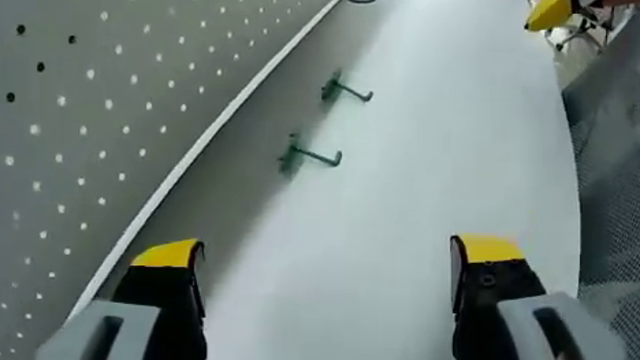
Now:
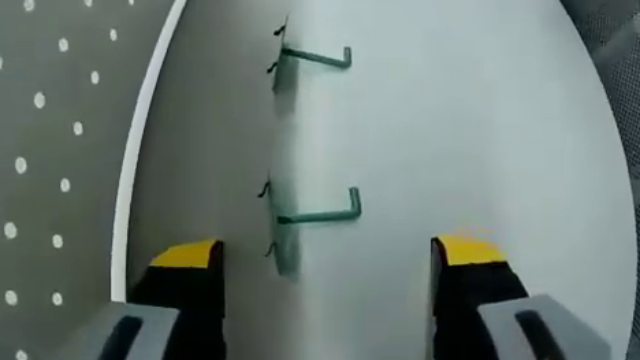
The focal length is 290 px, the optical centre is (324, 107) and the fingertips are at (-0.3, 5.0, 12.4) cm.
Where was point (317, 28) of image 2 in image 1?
[360, 77]
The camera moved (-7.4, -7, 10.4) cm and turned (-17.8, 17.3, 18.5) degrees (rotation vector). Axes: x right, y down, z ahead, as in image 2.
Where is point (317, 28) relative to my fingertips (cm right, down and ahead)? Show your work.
Same point in image 1: (360, 77)
Lens distortion: small
With the camera's turn undone = (360, 77) rotated by (17.8, -17.3, -18.5) degrees = (243, -17)
Disparity in x = 243 - 317 = -74 px
Pixels from centre = 243 - 324 = -81 px
Depth = (focal length · move right - pixels from centre · move ahead) / disparity = (290 · (-7.4) - (-81) · 10.4) / (-74) = (-2146 - (-842.4)) / (-74) = -1303.6 / (-74) = 17.6 cm
Right of the camera = (x - centre x) · depth / focal length = (317 - 324) · 17.6 / 290 = -0.4 cm
Down from the camera = (y - centre y) · depth / focal length = (28 - 107) · 17.6 / 290 = -4.8 cm
Offset = (right, down, depth) - fingertips = (-0.4, -4.8, 17.6) - (-0.3, 5.0, 12.4) = (-0.1, -9.8, 5.2) cm
Between the fingers? no
